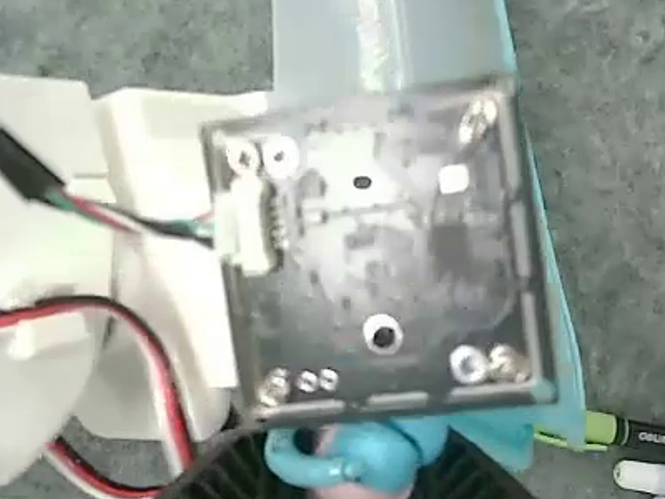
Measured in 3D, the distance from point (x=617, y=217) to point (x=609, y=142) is 3.0 centimeters.
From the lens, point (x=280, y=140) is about 10.7 centimeters away.
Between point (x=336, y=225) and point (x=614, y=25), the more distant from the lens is point (x=614, y=25).
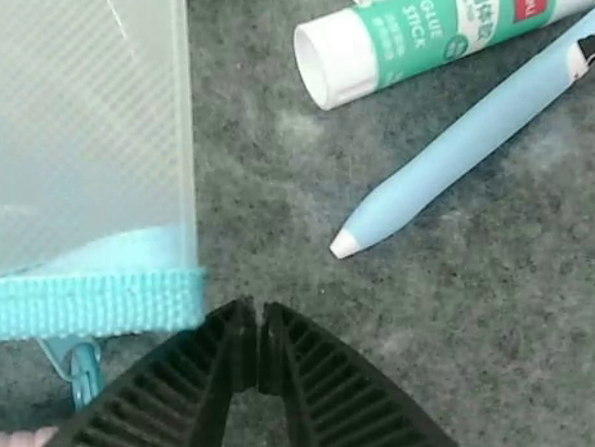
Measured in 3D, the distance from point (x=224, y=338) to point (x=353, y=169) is 5.4 centimeters.
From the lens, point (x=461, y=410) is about 14.4 centimeters away.
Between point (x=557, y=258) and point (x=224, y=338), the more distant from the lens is point (x=557, y=258).
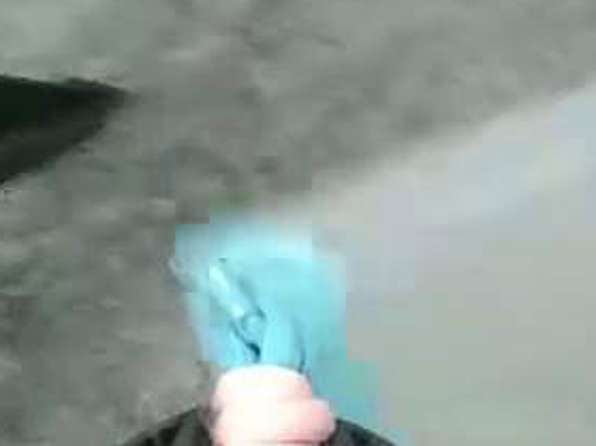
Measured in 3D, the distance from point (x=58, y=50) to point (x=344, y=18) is 9.0 centimeters.
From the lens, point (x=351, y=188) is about 30.4 centimeters away.
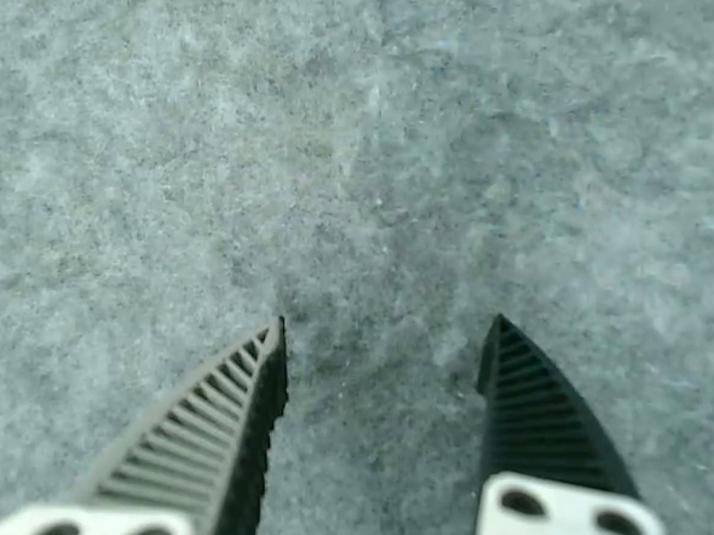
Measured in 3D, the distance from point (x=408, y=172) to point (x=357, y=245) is 2.7 centimeters.
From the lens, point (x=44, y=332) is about 16.5 centimeters away.
